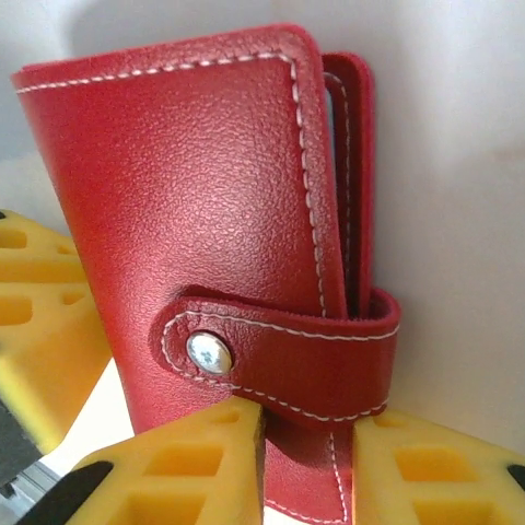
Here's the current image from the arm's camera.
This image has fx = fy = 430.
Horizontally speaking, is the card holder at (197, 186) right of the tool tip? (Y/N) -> N
